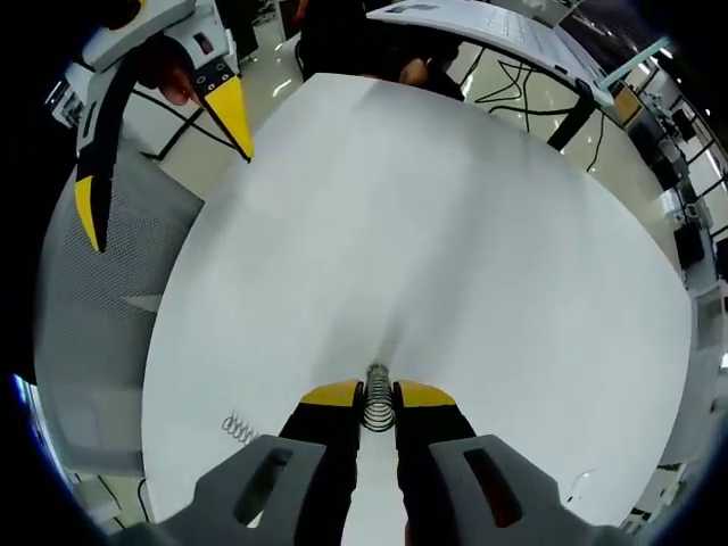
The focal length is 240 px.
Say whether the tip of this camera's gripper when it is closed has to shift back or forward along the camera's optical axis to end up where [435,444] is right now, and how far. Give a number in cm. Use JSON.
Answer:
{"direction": "back", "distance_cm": 7.0}

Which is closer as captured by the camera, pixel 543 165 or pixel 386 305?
pixel 386 305

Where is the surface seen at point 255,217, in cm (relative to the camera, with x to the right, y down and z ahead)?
(-11.8, -6.0, 21.4)

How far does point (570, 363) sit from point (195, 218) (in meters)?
0.46

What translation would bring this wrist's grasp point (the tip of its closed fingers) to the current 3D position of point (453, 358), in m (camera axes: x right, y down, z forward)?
(0.063, 0.007, 0.062)

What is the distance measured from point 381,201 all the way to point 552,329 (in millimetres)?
217

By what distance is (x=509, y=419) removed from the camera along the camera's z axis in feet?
0.57

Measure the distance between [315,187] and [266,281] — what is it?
103mm

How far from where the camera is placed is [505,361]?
0.19 m

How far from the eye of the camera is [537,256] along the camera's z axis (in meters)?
0.21

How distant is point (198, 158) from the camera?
1.18 m

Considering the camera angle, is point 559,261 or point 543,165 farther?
point 543,165

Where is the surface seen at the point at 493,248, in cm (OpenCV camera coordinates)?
(11.6, -2.9, 21.2)

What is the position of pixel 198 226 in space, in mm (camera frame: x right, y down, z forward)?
(-195, -57, 212)

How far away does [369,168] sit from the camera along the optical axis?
22.9cm

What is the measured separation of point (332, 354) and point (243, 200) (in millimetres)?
180

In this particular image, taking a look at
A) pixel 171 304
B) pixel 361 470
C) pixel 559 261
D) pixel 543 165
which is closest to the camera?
pixel 361 470

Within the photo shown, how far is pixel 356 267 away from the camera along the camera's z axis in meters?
0.20

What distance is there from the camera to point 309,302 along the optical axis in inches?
7.73

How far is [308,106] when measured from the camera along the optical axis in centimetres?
25.6

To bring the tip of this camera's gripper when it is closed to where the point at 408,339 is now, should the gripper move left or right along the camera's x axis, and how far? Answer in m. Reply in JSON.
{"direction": "right", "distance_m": 0.025}

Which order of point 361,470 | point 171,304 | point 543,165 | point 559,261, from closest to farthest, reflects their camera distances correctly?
point 361,470, point 171,304, point 559,261, point 543,165

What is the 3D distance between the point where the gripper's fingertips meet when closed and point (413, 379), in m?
0.07

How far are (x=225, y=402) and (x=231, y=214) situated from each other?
0.19 m

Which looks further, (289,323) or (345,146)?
(345,146)

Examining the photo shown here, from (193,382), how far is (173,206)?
0.19 meters

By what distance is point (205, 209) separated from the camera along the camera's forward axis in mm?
217
